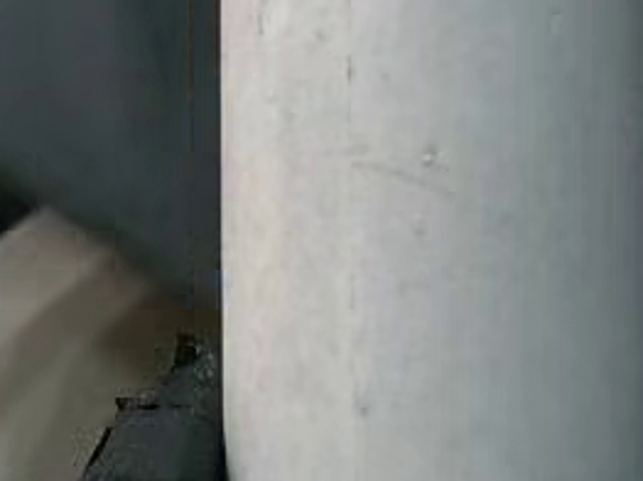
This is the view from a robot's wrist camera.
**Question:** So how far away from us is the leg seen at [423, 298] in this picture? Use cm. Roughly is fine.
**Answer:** 7 cm

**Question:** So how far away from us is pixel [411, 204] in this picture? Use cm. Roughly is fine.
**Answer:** 7 cm

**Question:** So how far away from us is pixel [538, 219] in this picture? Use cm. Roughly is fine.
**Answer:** 7 cm

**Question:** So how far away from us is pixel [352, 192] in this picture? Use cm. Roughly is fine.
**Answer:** 8 cm

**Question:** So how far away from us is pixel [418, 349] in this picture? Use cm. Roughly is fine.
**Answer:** 7 cm

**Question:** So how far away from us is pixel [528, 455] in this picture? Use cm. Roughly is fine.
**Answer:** 7 cm

